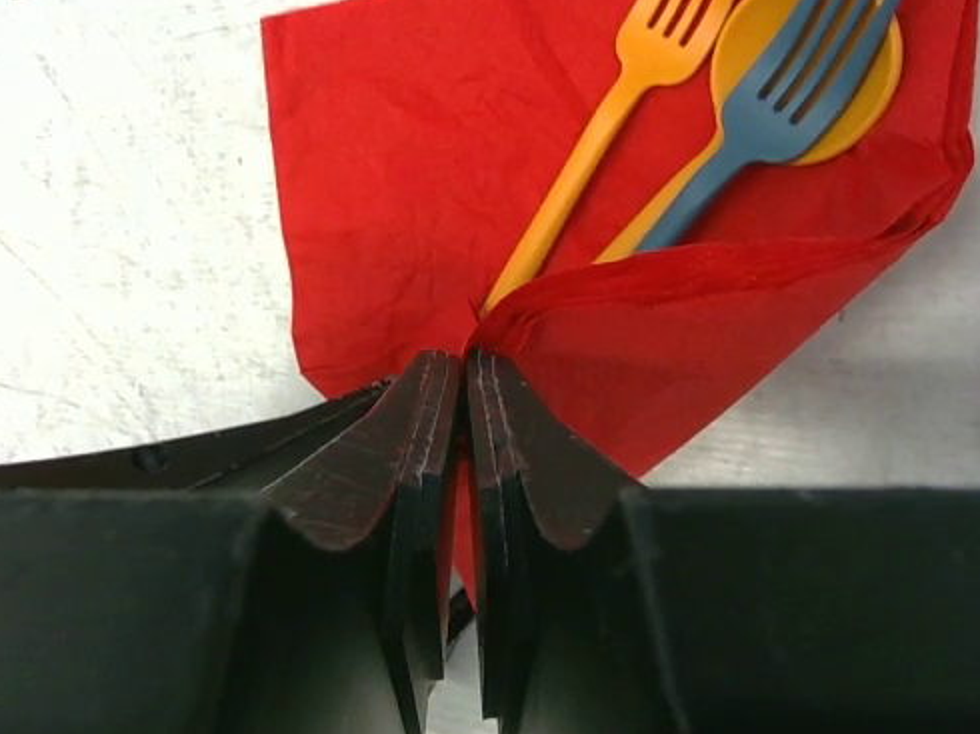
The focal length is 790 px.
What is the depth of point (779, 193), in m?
0.189
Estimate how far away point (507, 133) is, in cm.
22.1
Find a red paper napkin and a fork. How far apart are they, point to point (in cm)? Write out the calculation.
Red paper napkin: pixel (431, 101), depth: about 23.2 cm
Fork: pixel (799, 87), depth: about 18.1 cm
Gap in the image plane: about 8.7 cm
Depth gap = 23.2 - 18.1 = 5.1 cm
Distance = sqrt(gap in the image plane^2 + depth gap^2) = sqrt(8.7^2 + 5.1^2) = 10.1 cm
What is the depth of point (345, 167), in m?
0.250
